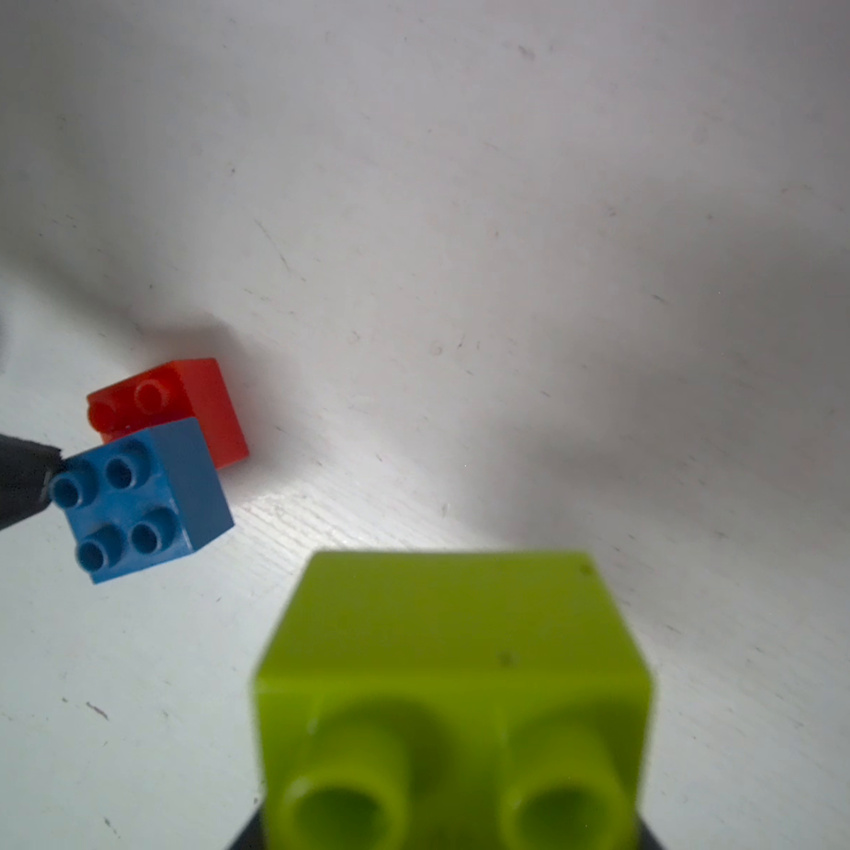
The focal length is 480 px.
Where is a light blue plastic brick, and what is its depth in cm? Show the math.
Position in the image: (137, 494)
Edge pixels: (117, 440), (161, 562)
Apparent size = √((161 − 117)² + (562 − 440)²) = 130 px
Actual size ≈ 3.1 cm
Distance from the camera = focal length × actual size ÷ apparent size = 480 × 3.1 ÷ 130 = 11.4 cm
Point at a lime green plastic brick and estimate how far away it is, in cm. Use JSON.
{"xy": [388, 703], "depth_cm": 5.1}
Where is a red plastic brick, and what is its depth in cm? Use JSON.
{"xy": [180, 391], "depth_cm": 13.3}
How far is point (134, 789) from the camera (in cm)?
17.9
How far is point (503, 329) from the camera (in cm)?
13.7
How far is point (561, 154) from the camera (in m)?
0.129
